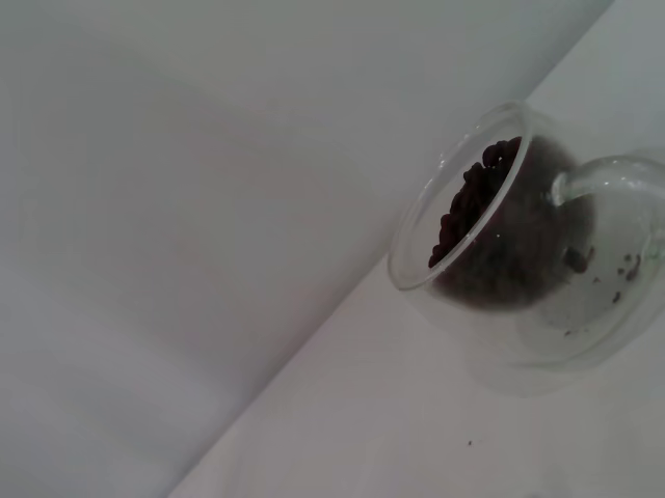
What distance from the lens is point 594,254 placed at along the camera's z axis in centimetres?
26.9

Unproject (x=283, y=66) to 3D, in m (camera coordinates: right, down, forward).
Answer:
(-0.043, -0.141, 0.484)

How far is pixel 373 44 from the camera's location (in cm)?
47.4

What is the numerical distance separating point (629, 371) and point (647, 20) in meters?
0.24

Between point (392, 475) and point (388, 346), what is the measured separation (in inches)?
4.34

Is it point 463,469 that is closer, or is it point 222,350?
point 463,469

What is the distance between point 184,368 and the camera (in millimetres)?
643

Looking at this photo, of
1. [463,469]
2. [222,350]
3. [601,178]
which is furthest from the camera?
[222,350]

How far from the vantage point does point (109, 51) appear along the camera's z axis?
1.578 feet

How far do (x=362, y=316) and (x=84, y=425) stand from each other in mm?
367

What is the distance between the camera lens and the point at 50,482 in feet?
2.43

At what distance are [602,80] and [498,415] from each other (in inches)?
8.79

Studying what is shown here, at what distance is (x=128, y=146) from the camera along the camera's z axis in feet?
1.71

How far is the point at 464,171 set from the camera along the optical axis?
0.999ft

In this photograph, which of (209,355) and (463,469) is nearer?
(463,469)

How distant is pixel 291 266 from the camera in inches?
22.72

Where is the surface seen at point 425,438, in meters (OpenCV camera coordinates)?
(0.045, 0.099, 0.332)
